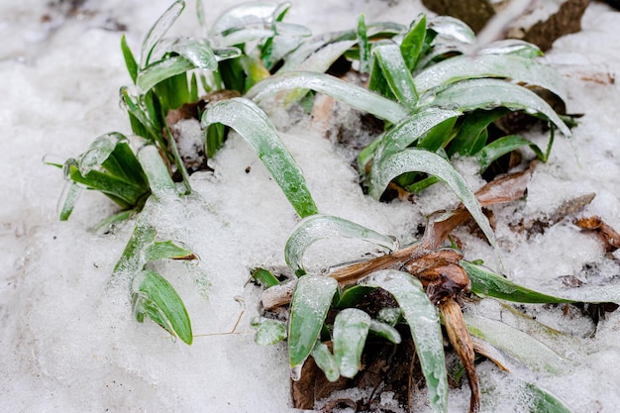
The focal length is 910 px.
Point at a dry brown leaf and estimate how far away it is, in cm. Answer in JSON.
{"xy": [601, 231], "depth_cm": 71.3}
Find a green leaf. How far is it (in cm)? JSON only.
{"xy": [333, 91], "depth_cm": 69.9}
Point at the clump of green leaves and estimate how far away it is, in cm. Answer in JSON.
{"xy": [435, 96], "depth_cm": 70.2}
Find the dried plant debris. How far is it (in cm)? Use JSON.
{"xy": [555, 216], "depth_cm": 72.6}
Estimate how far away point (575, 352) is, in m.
0.629
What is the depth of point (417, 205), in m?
0.710
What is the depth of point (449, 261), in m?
0.616
